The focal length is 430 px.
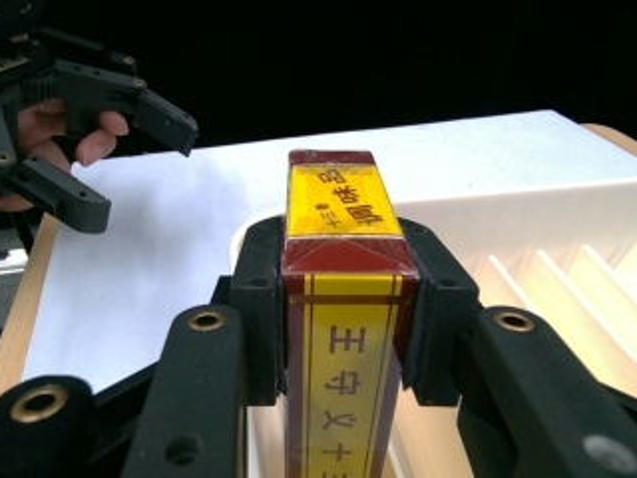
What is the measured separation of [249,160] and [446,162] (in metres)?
0.174

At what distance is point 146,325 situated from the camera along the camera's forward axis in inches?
9.55

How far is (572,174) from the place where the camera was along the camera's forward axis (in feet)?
1.242

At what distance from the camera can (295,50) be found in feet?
2.689

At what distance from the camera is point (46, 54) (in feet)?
0.735

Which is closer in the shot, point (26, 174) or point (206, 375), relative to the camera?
point (206, 375)

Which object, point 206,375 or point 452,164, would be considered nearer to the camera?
point 206,375

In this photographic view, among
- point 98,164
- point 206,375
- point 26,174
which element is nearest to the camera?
point 206,375

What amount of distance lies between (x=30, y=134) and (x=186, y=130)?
0.090 m

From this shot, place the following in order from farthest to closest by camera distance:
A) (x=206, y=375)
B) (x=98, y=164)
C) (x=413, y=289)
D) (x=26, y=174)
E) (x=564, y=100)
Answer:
1. (x=564, y=100)
2. (x=98, y=164)
3. (x=26, y=174)
4. (x=413, y=289)
5. (x=206, y=375)

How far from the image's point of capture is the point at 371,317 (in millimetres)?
82

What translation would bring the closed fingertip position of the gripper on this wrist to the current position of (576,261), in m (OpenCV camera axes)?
(0.119, 0.004, 0.098)

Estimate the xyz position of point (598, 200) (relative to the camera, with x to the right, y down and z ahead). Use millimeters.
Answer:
(125, -17, 199)

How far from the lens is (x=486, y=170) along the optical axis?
379mm

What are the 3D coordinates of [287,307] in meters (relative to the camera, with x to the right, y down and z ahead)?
(-0.006, 0.013, 0.081)

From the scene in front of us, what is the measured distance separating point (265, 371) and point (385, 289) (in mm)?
27

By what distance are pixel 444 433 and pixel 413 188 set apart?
0.208 m

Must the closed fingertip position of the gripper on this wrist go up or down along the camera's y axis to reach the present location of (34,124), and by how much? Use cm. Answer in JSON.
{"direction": "up", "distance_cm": 7.3}

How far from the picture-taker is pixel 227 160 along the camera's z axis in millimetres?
384

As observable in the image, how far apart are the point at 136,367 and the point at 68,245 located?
125 millimetres

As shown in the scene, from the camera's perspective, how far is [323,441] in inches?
4.12

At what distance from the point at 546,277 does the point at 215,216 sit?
0.220 m

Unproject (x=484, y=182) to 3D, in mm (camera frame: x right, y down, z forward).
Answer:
(137, -47, 365)

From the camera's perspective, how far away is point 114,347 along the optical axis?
23.0 centimetres

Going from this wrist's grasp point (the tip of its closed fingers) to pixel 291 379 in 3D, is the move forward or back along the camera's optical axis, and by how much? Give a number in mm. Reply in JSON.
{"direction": "back", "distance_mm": 22}

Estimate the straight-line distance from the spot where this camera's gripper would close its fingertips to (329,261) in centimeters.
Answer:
3.2
